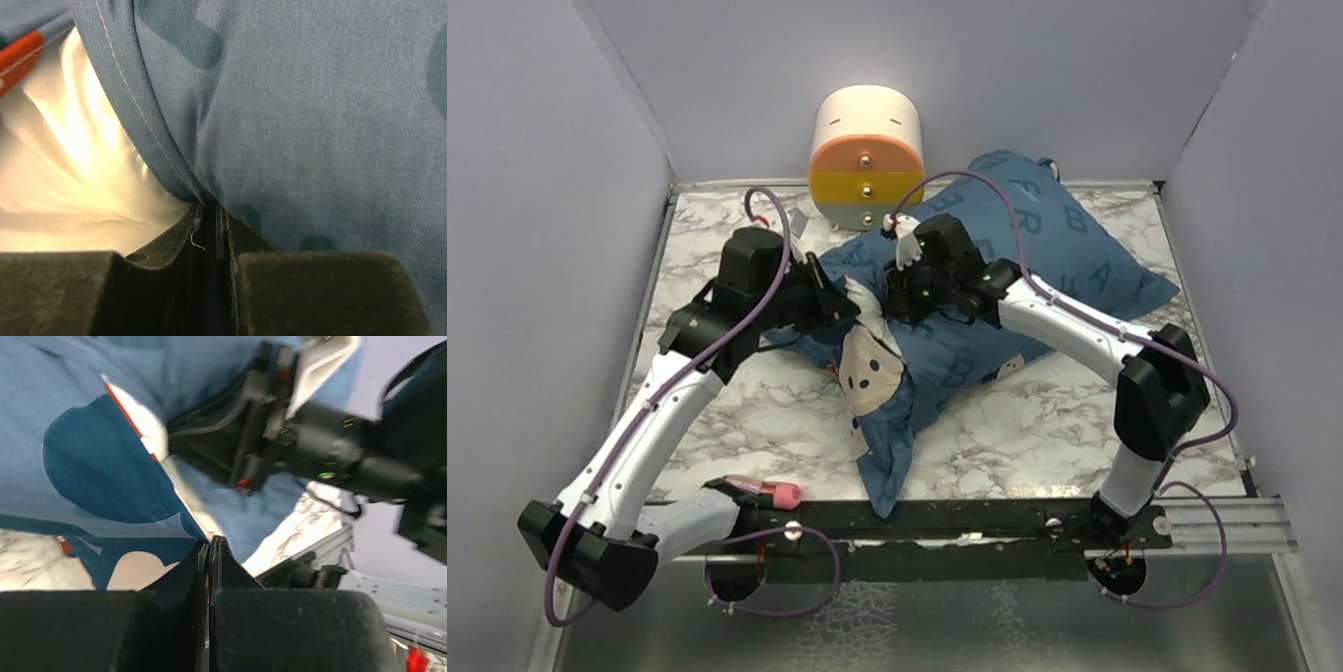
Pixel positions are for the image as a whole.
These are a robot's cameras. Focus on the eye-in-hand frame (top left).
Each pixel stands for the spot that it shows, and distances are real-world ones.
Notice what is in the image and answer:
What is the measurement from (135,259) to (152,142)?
0.057 metres

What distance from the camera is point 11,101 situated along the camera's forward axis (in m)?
0.133

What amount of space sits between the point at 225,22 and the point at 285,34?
0.066 feet

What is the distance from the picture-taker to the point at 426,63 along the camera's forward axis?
6.2 centimetres

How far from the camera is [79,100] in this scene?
12.4cm

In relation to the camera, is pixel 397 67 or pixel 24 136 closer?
pixel 397 67

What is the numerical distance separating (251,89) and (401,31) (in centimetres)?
4.0

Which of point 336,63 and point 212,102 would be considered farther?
point 212,102

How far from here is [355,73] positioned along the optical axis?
0.069 metres

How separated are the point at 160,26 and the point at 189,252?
76 mm

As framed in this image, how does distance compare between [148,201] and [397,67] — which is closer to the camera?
[397,67]

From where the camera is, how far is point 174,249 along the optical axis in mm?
79

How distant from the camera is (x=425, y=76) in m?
0.063

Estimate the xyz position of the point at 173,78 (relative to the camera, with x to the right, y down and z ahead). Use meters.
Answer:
(-0.018, -0.032, 0.096)

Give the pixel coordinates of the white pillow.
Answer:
(70, 161)

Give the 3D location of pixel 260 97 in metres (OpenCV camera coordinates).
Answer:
(0.011, -0.022, 0.084)

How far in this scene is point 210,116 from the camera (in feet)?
0.315

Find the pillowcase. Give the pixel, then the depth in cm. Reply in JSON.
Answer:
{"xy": [314, 105], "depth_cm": 7.6}

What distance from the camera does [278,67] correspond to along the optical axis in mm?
77
